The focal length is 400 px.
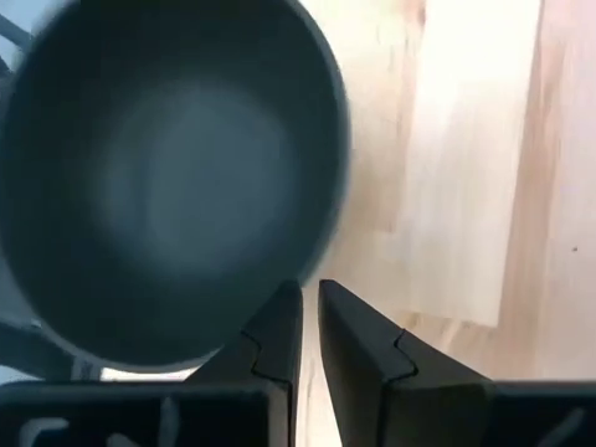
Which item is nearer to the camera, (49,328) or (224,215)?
(49,328)

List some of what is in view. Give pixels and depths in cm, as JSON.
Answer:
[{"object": "black bowl", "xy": [160, 186], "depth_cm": 19.5}]

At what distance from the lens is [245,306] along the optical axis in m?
0.160

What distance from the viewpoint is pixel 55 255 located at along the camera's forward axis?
16.8cm

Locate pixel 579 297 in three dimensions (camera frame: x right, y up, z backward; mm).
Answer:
(109, -29, -161)

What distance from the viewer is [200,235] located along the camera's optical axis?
188 millimetres

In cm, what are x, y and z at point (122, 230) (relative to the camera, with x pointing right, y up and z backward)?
(-8.6, -0.3, -19.3)

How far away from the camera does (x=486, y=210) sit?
0.173 meters

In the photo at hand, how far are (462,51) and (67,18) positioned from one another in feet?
0.541

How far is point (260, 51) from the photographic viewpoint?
0.155 m

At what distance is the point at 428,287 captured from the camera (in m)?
0.176

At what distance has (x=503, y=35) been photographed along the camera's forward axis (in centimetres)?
17.6

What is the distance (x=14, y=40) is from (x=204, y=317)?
745mm

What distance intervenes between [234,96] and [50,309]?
0.116 metres

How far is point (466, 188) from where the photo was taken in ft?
0.575

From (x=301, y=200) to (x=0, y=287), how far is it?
0.476ft

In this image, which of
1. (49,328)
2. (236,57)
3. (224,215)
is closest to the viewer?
(49,328)
